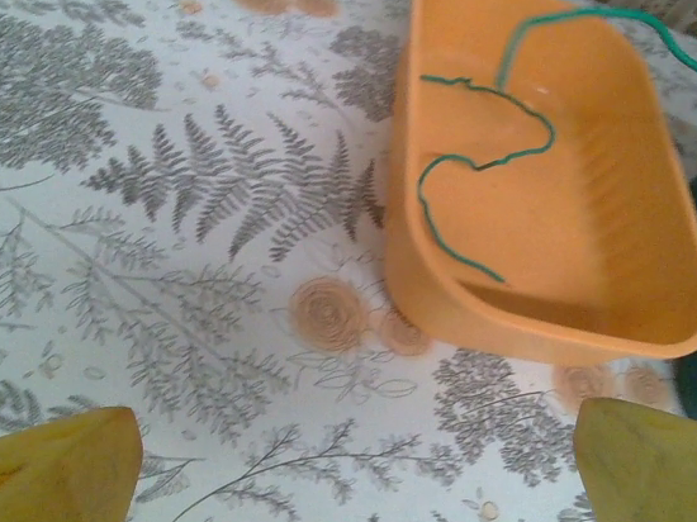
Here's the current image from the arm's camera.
<question>Which object, pixel x=482, y=148 or pixel x=499, y=450, has more distance to the camera? Tell me briefly.</question>
<answer>As for pixel x=482, y=148 and pixel x=499, y=450, the farther away is pixel x=482, y=148.</answer>
<question>How far is pixel x=352, y=479 from me, looking through this camera? I need it in mm. Tell me briefly.</question>
<answer>The camera is separated from pixel x=352, y=479 by 215 mm.</answer>
<question>What's the distance from my viewpoint to the orange tray at x=572, y=260? I need it in mm. Tell me briefly.</question>
<answer>From the viewpoint of this photo, the orange tray at x=572, y=260 is 304 mm away.</answer>
<question>depth from camera for pixel x=207, y=103
I need it in mm. Tell me briefly.</question>
<answer>Pixel x=207, y=103 is at a depth of 284 mm.</answer>
<question>Give me the range from the camera to pixel x=660, y=131. I need it in mm. Tell me briefly.</question>
<answer>Pixel x=660, y=131 sits 285 mm from the camera.</answer>
<question>I'm trying to tell which is farther from the camera, pixel x=164, y=307 or pixel x=472, y=224. Tell me briefly.</question>
<answer>Of the two, pixel x=164, y=307 and pixel x=472, y=224, the farther is pixel x=472, y=224.</answer>
